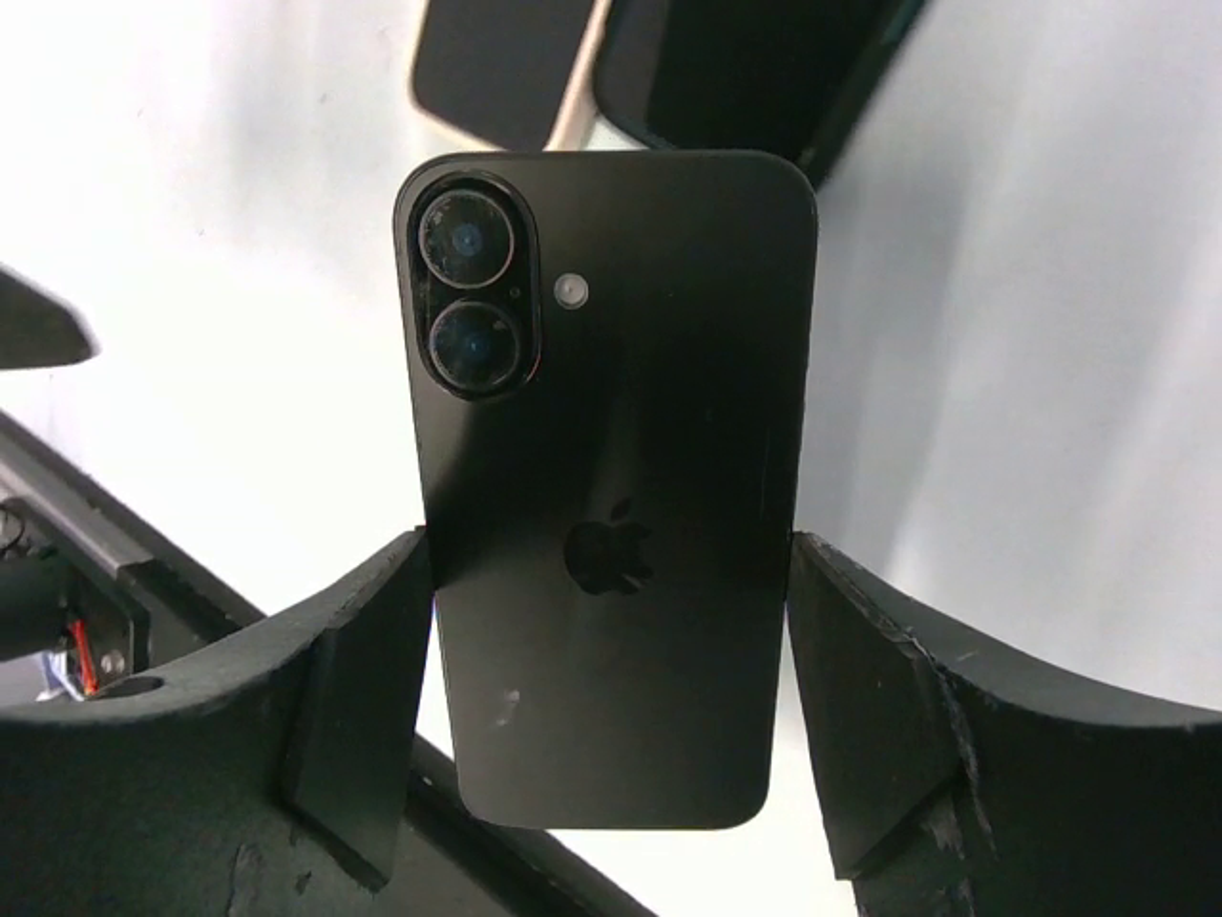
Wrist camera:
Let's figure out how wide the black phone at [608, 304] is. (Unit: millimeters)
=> It's about 70mm across.
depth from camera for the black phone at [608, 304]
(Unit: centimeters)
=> Close to 12.9cm.
